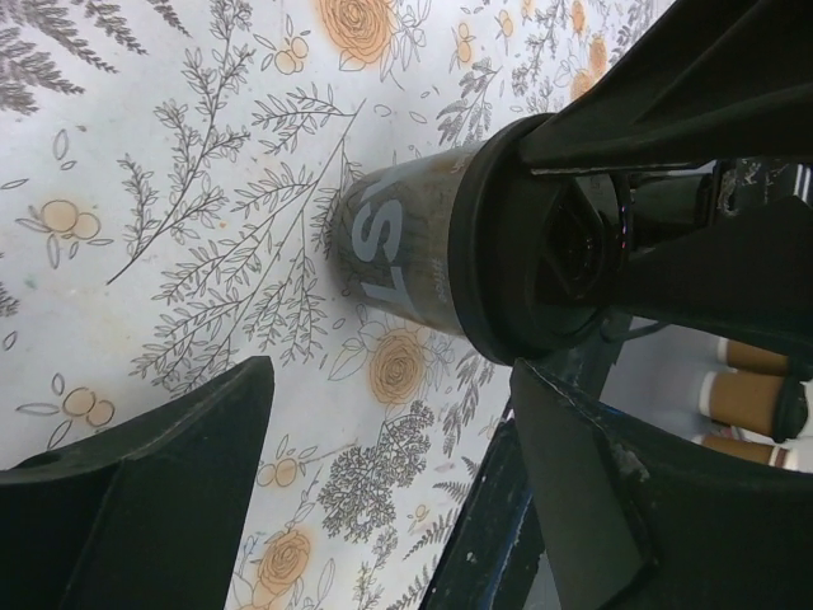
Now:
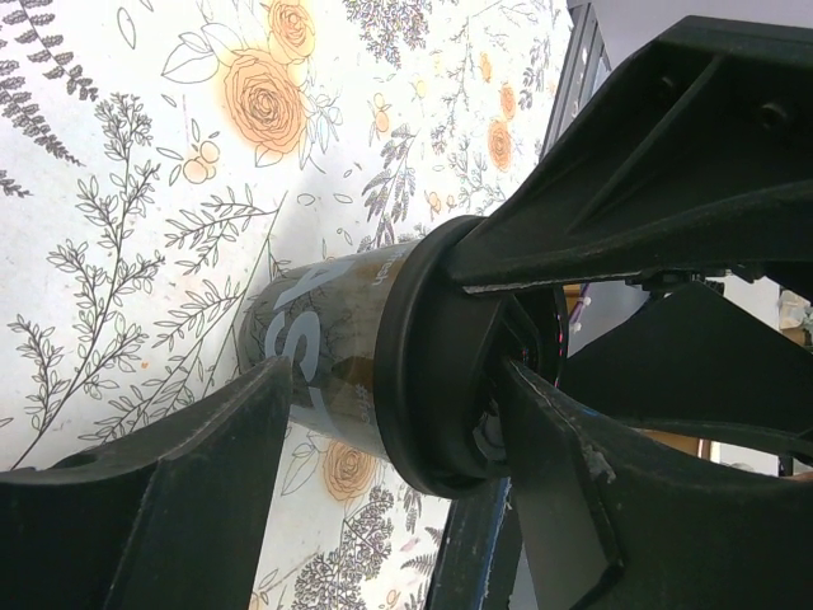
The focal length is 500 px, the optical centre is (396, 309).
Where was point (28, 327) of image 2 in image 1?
[133, 166]
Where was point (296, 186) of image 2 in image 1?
[375, 96]
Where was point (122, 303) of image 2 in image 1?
[210, 165]
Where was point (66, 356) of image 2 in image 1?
[160, 199]
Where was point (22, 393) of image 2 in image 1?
[122, 221]
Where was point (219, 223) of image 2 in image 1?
[300, 114]
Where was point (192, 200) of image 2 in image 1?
[279, 88]
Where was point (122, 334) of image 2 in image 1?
[207, 193]
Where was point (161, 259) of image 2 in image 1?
[247, 135]
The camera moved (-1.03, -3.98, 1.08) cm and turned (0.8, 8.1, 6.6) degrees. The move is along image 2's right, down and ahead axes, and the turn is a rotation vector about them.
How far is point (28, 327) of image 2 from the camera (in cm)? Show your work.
Same point in image 1: (133, 166)
Lens distortion: small
Corrected for the turn = (133, 166) rotated by (-0.8, -8.1, -6.6) degrees = (20, 199)
Parallax in y = 199 − 327 = -128 px
Pixels from centre = 199 − 309 = -110 px
Depth = (focal length × move down − pixels from centre × move ahead) ÷ parallax = (500 × (-3.98) − (-110) × 1.08) ÷ (-128) = (-1990 − (-118.8)) ÷ (-128) = -1871.2 ÷ (-128) = 14.6 cm
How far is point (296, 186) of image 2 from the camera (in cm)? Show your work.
Same point in image 1: (375, 96)
Lens distortion: small
Corrected for the turn = (375, 96) rotated by (-0.8, -8.1, -6.6) degrees = (279, 108)
Parallax in y = 108 − 186 = -78 px
Pixels from centre = 108 − 309 = -201 px
Depth = (focal length × move down − pixels from centre × move ahead) ÷ parallax = (500 × (-3.98) − (-201) × 1.08) ÷ (-78) = (-1990 − (-217.08)) ÷ (-78) = -1772.92 ÷ (-78) = 22.7 cm
